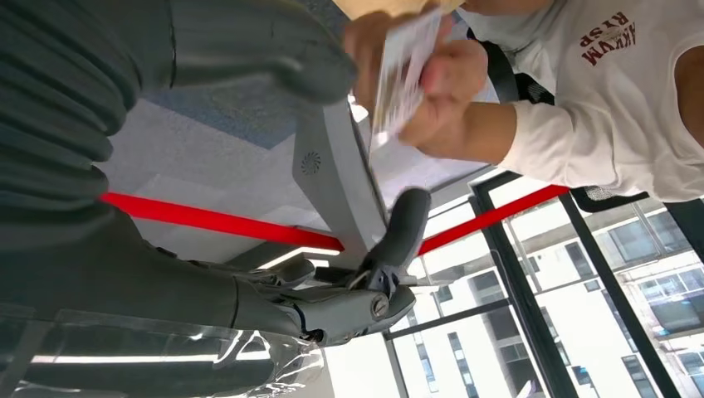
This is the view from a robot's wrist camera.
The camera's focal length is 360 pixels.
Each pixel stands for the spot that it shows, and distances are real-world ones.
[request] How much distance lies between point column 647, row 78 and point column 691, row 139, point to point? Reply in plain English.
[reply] A straight line from point column 647, row 78 to point column 691, row 139 would be 10.6 cm long.
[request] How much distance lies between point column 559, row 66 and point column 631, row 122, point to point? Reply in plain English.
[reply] A straight line from point column 559, row 66 to point column 631, row 122 would be 17.4 cm long.
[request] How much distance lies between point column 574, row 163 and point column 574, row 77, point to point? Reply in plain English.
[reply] A straight line from point column 574, row 163 to point column 574, row 77 would be 15.4 cm long.
